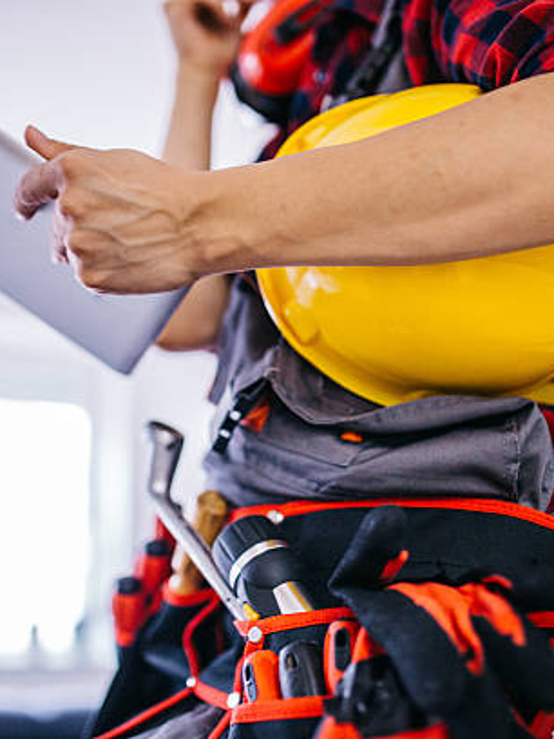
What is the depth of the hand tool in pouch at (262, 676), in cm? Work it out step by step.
Edges: (260, 650), (260, 700)
Physical size ≈ 2.9 cm
Size in the image = 700 − 650 = 50 px
Focal length ≈ 830 px
Depth = focal length × physical size ÷ size in the image = 830 × 2.9 ÷ 50 = 48.1 cm
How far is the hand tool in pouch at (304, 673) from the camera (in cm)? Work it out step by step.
Edges: (301, 640), (301, 697)
Physical size ≈ 3.1 cm
Size in the image = 697 − 640 = 57 px
Depth = focal length × physical size ÷ size in the image = 830 × 3.1 ÷ 57 = 45.1 cm
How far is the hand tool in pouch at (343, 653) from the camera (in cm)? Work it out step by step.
Edges: (345, 620), (330, 694)
Physical size ≈ 3.9 cm
Size in the image = √((345 − 330)² + (694 − 620)²) = 76 px
Depth = focal length × physical size ÷ size in the image = 830 × 3.9 ÷ 76 = 42.6 cm
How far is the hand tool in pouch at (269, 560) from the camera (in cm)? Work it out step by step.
Edges: (236, 519), (284, 614)
Physical size ≈ 6.8 cm
Size in the image = √((284 − 236)² + (614 − 519)²) = 106 px
Depth = focal length × physical size ÷ size in the image = 830 × 6.8 ÷ 106 = 53.2 cm
